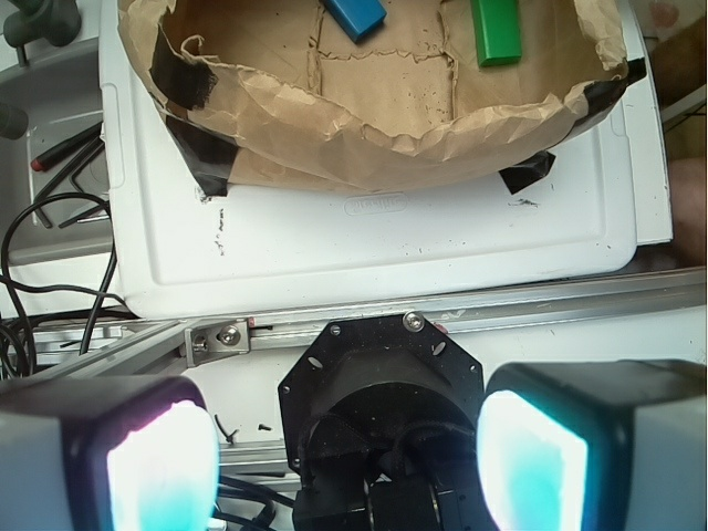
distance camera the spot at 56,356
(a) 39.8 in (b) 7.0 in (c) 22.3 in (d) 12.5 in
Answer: d
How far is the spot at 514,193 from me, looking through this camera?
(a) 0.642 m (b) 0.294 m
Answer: b
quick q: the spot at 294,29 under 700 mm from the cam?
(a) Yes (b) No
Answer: a
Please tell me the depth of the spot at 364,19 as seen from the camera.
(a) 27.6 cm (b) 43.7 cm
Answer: a
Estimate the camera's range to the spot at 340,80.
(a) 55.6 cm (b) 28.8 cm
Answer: b
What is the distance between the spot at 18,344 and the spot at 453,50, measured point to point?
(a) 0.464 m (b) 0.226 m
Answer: a
